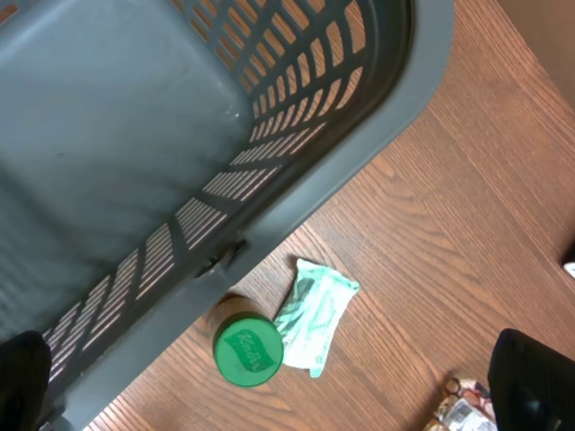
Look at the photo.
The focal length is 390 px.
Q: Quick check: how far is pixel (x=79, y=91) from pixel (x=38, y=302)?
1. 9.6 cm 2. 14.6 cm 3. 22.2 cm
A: 3
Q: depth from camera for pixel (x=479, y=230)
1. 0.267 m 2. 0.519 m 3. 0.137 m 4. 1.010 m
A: 2
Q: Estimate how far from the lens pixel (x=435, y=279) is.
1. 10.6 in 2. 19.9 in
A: 2
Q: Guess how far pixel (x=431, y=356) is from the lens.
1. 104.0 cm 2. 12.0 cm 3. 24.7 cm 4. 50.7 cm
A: 4
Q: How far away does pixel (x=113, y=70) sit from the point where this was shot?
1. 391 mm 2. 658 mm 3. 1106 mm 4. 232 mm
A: 1
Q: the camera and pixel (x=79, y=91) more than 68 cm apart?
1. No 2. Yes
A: 1
